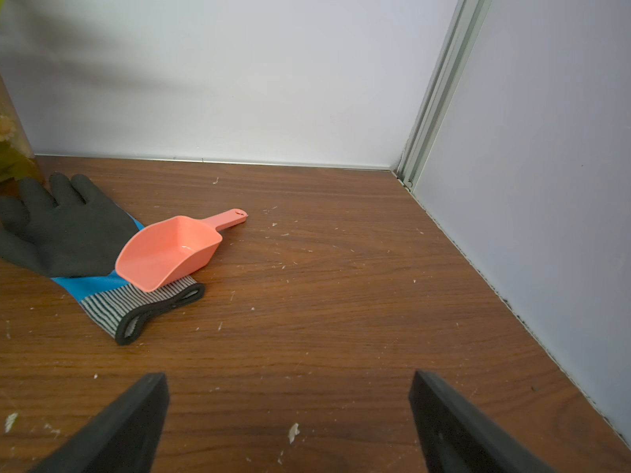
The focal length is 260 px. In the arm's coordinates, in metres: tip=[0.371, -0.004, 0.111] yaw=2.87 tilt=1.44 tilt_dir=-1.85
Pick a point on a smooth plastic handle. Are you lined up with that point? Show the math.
Smooth plastic handle: at (223, 220)
Going straight down, the gripper lands: below the image
Offset right in the image: about -0.062 m
Offset up in the image: about 0.216 m
Image right, in the arm's axes = (cos(yaw), sin(yaw)) = (cos(2.87), sin(2.87)) = (-0.963, 0.268)
Image up, in the arm's axes = (-sin(yaw), cos(yaw)) = (-0.268, -0.963)
Move = offset right * image right + offset up * image up = -0.062 * (-0.963, 0.268) + 0.216 * (-0.268, -0.963) = (0.002, -0.225) m
New position = tip + move = (0.371, -0.004) + (0.002, -0.225) = (0.373, -0.229) m
Distance to move = sqrt(0.002^2 + (-0.225)^2) = 0.225 m
Lined up (within 0.02 m)? 0.225 >= 0.02, so no
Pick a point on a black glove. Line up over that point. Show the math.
Black glove: at (66, 232)
Going straight down, the gripper lands: below the image
Offset right in the image: about -0.212 m
Offset up in the image: about 0.170 m
Image right, in the arm's axes = (cos(yaw), sin(yaw)) = (cos(2.87), sin(2.87)) = (-0.963, 0.268)
Image up, in the arm's axes = (-sin(yaw), cos(yaw)) = (-0.268, -0.963)
Move = offset right * image right + offset up * image up = -0.212 * (-0.963, 0.268) + 0.170 * (-0.268, -0.963) = (0.159, -0.221) m
New position = tip + move = (0.371, -0.004) + (0.159, -0.221) = (0.530, -0.225) m
Distance to move = sqrt(0.159^2 + (-0.221)^2) = 0.272 m
Lined up to begin with (within 0.02 m)? 0.272 >= 0.02, so no
